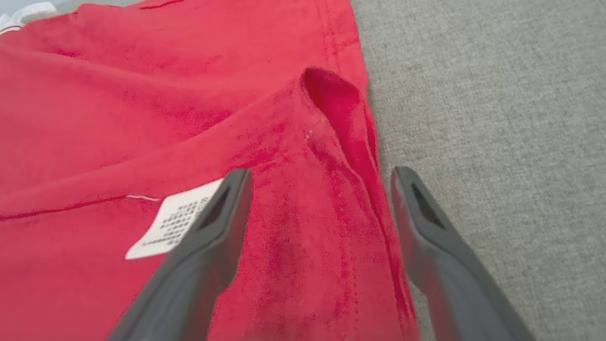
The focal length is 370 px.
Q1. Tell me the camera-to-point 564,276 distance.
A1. about 9.9 cm

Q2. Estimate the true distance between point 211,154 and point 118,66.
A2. about 11.4 cm

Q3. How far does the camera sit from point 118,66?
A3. about 22.8 cm

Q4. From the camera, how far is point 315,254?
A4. about 12.7 cm

